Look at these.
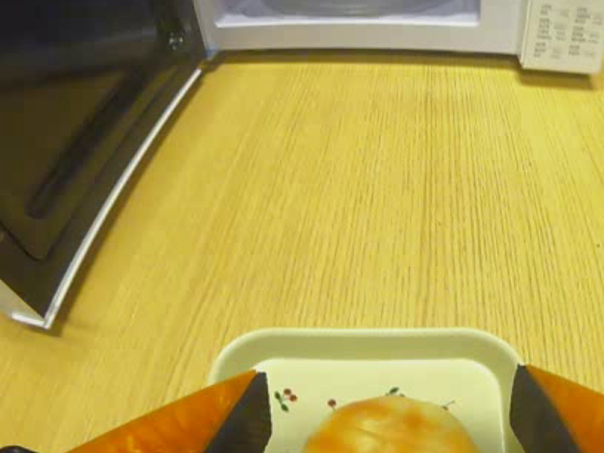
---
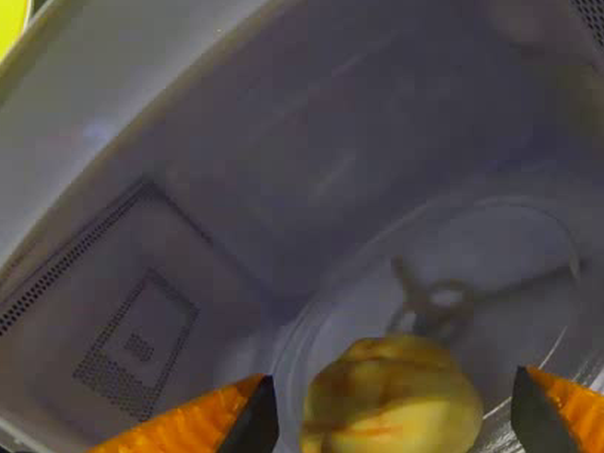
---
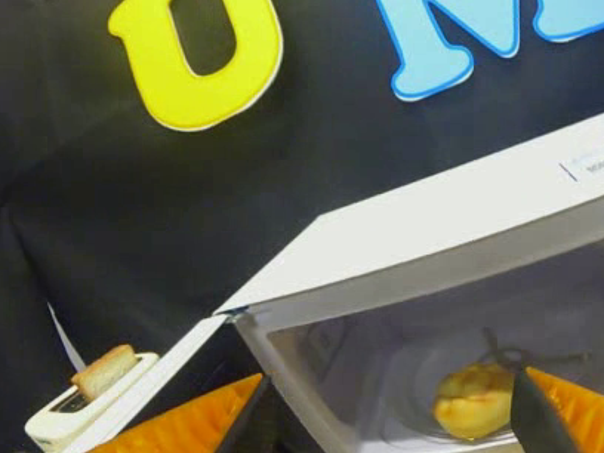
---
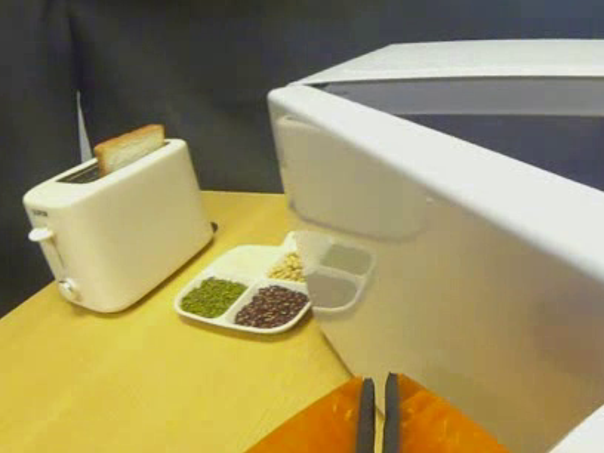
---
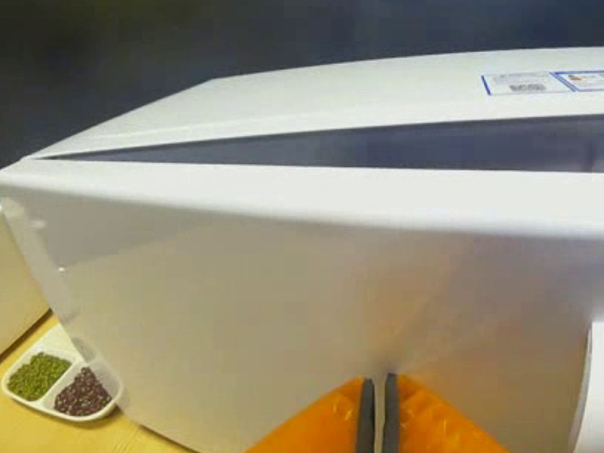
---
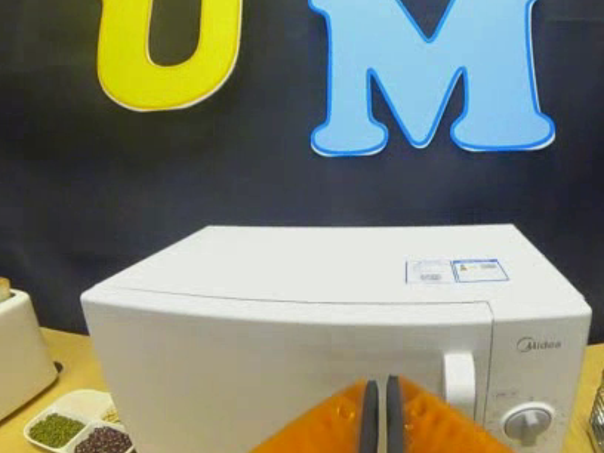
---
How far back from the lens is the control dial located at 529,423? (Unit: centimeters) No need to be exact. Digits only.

31

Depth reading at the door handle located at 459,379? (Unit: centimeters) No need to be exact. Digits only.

30

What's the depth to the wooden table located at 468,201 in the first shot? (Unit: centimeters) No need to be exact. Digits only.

30

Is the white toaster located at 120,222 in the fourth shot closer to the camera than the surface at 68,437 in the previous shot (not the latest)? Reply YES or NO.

NO.

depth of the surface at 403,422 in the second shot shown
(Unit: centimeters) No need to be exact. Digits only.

13

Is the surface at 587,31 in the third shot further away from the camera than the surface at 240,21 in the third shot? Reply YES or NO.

NO.

